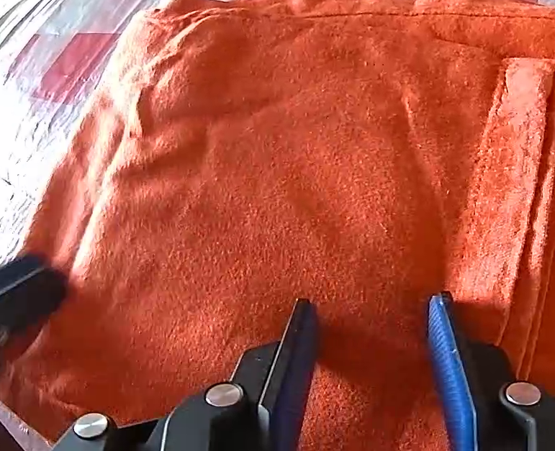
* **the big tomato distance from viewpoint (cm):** Not in view.
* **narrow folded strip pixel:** (524, 158)
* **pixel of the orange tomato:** Not in view.
